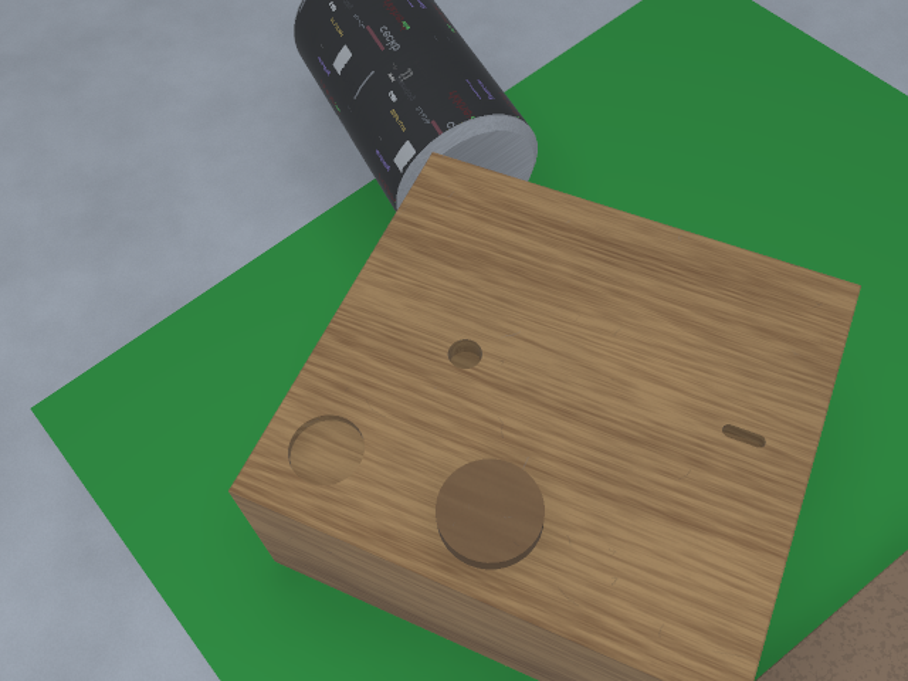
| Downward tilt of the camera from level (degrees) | 59 |
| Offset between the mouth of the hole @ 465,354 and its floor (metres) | 0.008 |
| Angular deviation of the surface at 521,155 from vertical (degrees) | 0 |
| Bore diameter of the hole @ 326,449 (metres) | 0.024 |
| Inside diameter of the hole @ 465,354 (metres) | 0.011 |
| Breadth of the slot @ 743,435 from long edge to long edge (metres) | 0.004 |
